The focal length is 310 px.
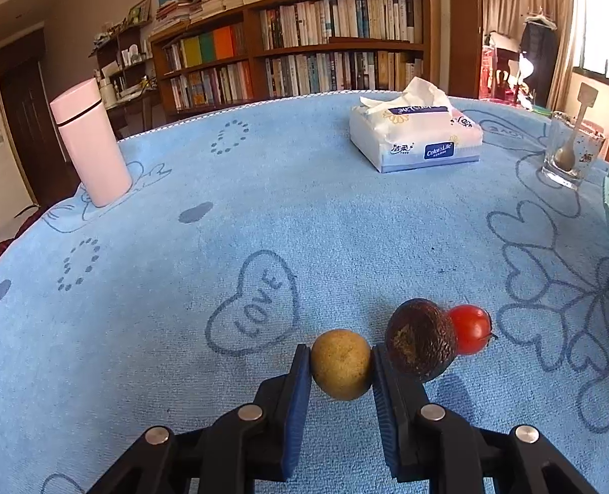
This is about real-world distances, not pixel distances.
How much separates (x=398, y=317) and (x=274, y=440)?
9.4cm

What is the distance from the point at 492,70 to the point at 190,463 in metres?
3.185

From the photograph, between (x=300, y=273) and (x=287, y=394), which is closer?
(x=287, y=394)

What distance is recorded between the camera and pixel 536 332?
0.467ft

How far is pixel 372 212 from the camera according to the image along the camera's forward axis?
240 mm

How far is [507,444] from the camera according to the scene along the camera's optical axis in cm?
5.5

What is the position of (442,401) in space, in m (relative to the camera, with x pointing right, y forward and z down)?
(0.066, 0.127, 0.075)

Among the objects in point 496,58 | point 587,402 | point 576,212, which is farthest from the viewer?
point 496,58

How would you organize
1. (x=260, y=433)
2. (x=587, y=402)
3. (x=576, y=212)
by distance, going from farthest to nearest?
(x=576, y=212) → (x=587, y=402) → (x=260, y=433)

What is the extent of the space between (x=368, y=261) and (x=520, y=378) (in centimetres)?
12.2

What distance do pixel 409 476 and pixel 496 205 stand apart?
243 millimetres

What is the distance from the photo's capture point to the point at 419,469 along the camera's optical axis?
0.187ft

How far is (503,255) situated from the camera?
19.0 centimetres

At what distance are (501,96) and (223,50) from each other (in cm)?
247.7

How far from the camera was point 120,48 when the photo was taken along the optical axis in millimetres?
1737

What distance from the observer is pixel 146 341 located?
176 millimetres

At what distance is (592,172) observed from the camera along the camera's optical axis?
0.273m

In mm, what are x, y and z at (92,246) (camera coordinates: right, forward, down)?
(-206, 251, -5)

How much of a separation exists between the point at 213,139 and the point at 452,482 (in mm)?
430

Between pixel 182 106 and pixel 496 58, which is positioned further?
pixel 496 58

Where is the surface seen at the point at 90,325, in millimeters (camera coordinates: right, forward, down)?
(-161, 186, 53)

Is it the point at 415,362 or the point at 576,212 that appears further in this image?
the point at 576,212

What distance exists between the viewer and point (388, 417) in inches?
2.90
